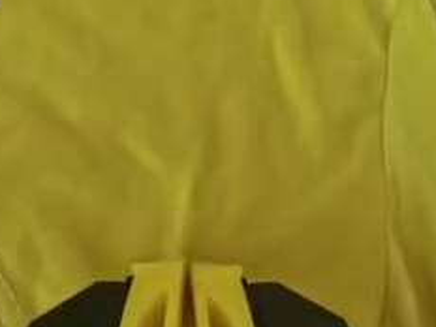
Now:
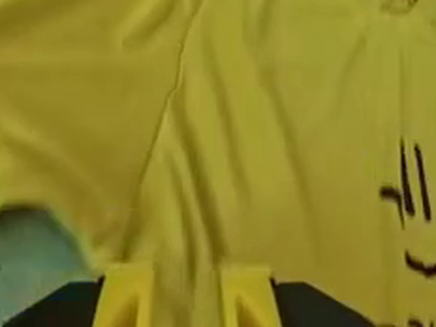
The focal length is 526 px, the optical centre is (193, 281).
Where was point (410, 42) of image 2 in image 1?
out of view
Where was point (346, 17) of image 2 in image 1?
out of view
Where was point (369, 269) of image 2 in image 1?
out of view
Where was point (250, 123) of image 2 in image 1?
out of view
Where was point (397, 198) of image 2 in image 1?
out of view
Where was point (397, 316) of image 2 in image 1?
out of view
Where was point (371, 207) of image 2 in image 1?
out of view
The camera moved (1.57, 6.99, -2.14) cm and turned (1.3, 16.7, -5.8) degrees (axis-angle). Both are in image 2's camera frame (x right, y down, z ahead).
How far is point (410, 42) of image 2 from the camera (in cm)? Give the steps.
In image 1: out of view, so can't triangulate
Estimated depth ≈ 44.2 cm
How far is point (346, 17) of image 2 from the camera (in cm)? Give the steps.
In image 1: out of view, so can't triangulate
Estimated depth ≈ 37.2 cm
